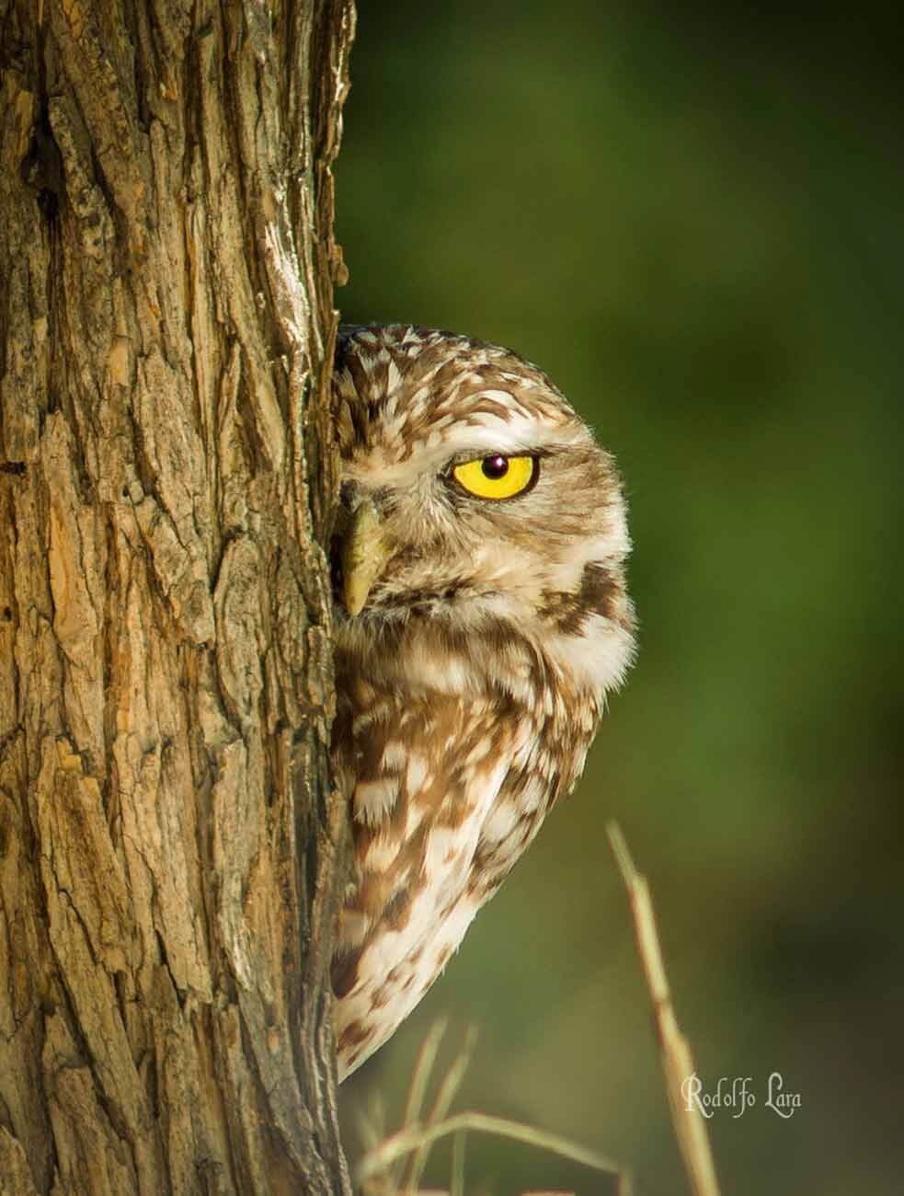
Guess how far the owl is from the lens. -> 0.484 m
